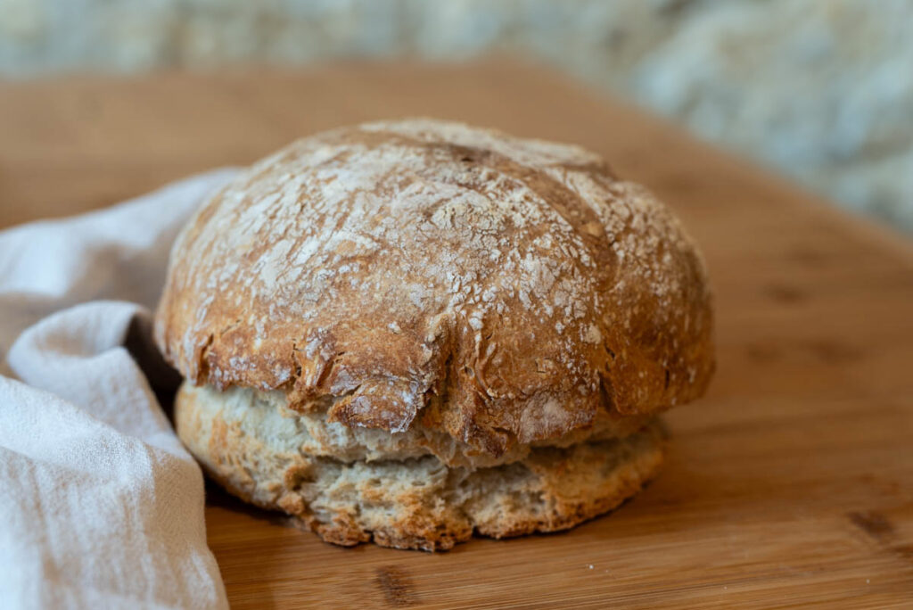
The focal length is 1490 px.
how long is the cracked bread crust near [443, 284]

20.1cm

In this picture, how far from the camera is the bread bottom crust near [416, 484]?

55.9cm

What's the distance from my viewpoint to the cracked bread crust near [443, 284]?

54.0cm

